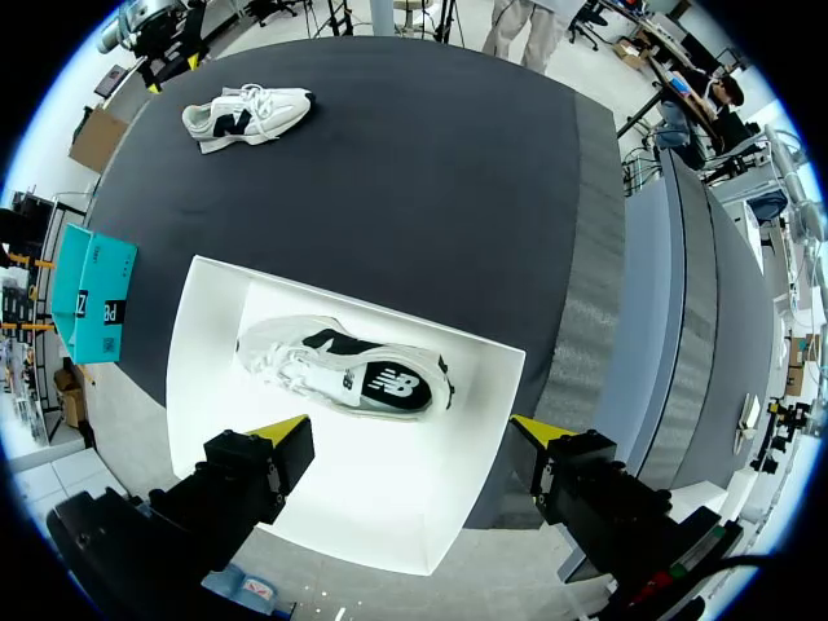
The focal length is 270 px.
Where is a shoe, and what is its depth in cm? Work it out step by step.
Pixel: (305, 355)
Opposite edges: (332, 406), (355, 337)
Apparent size = √((355 - 332)² + (406 - 337)²) = 73 px
Actual size ≈ 8.3 cm
Depth = focal length × actual size / apparent size = 270 × 8.3 / 73 = 30.7 cm
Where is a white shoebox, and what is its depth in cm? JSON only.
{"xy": [383, 498], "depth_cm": 36.2}
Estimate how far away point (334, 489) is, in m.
0.36
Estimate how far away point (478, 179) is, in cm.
39.0
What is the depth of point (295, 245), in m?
0.38
